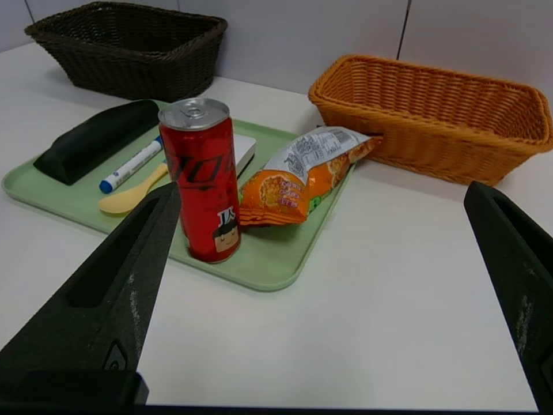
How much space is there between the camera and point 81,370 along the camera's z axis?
64 mm

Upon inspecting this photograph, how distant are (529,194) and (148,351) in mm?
479

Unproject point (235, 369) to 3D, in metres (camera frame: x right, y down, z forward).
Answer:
(-0.031, 0.125, 0.290)

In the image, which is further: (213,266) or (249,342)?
(213,266)

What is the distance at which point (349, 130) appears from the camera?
451mm

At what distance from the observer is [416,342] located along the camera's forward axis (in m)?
0.310

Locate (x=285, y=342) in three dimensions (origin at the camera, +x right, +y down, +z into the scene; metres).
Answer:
(0.008, 0.111, 0.308)

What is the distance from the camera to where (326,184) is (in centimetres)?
43.4

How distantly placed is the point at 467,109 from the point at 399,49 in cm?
13.6

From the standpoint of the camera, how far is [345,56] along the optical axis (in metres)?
0.577

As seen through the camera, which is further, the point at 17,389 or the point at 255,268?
the point at 255,268

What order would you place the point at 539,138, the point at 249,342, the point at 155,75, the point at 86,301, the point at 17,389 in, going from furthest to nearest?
the point at 155,75
the point at 539,138
the point at 249,342
the point at 86,301
the point at 17,389

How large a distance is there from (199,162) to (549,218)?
41.8 centimetres

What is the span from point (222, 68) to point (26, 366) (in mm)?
711

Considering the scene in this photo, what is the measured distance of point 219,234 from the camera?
1.126 feet

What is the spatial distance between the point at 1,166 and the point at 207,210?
0.335 meters

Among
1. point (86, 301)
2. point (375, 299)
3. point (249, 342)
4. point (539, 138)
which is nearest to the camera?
point (86, 301)

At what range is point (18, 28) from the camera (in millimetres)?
820

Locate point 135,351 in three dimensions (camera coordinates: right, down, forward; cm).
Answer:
(-3.3, 3.4, 8.9)

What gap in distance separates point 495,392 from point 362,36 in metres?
0.502

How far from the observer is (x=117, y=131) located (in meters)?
0.514

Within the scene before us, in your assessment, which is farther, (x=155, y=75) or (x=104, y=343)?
(x=155, y=75)

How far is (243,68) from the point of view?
2.274 ft
